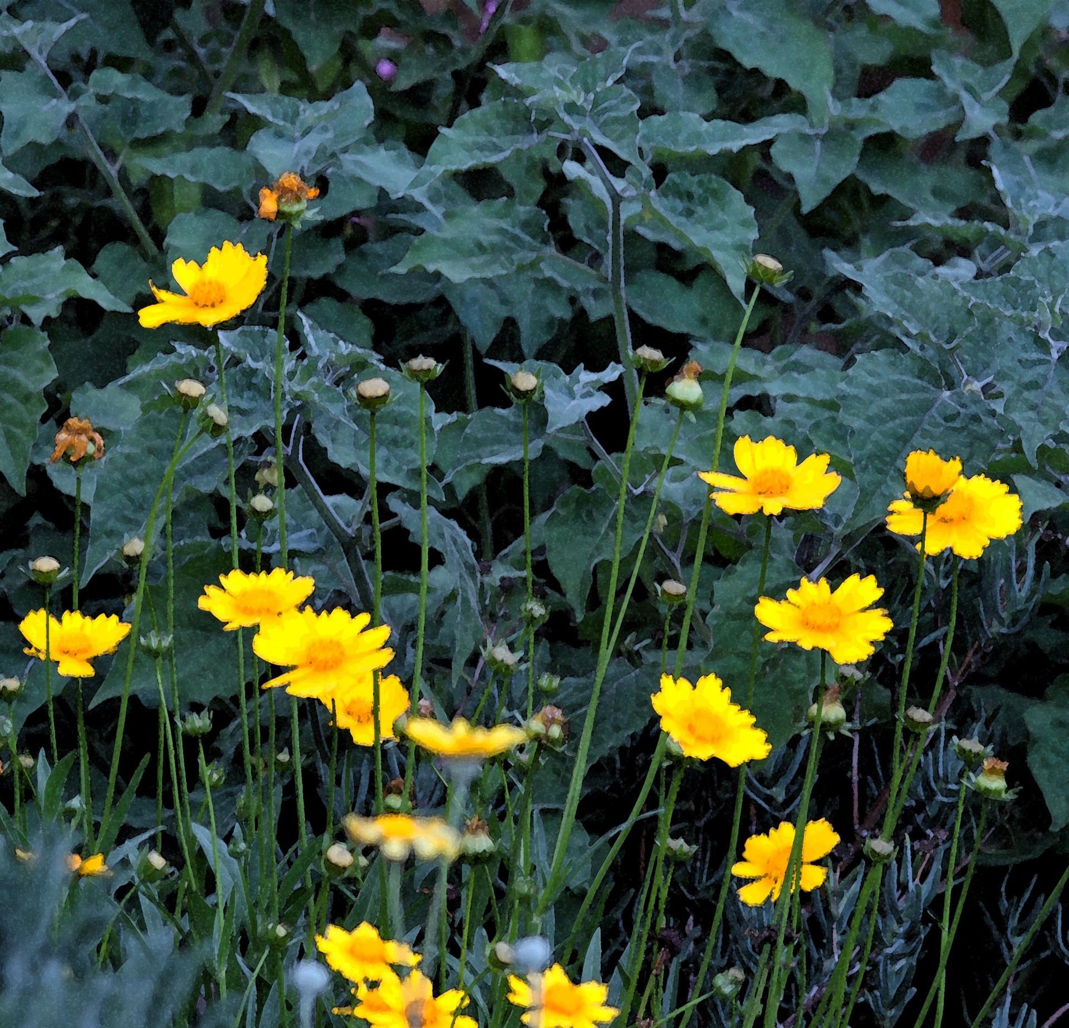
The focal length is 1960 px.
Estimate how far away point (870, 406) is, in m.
0.895
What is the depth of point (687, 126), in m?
1.050
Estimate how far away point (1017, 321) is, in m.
0.905
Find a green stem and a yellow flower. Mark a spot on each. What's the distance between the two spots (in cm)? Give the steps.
Green stem: pixel (708, 499), depth ≈ 75.5 cm
Yellow flower: pixel (322, 650), depth ≈ 68.9 cm
Gap in the image plane ≈ 15.1 cm
Depth gap = 75.5 − 68.9 = 6.6 cm
Total distance = √(gap in the image plane² + depth gap²) = √(15.1² + 6.6²) = 16.5 cm
